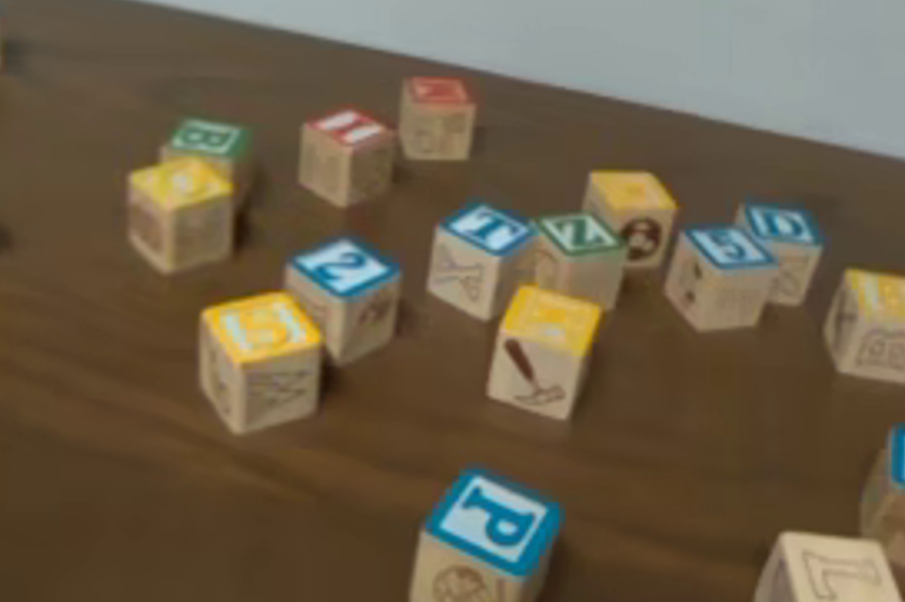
Q: Planning a pinch grasp on the yellow-topped cube at column 547, row 327: how wide is it (centimetres)? Reply in plain English.
A: The yellow-topped cube at column 547, row 327 measures 3.0 centimetres across.
Q: Before the grasp: does the yellow-faced cube at column 261, row 344 fit within a 2.7 centimetres grip aperture?
A: No
Q: The block at column 490, row 533 and the yellow-faced cube at column 261, row 344: which is further from the camera? Reply in plain English.
A: Of the block at column 490, row 533 and the yellow-faced cube at column 261, row 344, the one sitting further away is the yellow-faced cube.
Q: Report the depth value at the yellow-topped cube at column 547, row 327. I need it in centimetres. Reply in plain English.
A: The yellow-topped cube at column 547, row 327 appears at a camera distance of 36.9 centimetres.
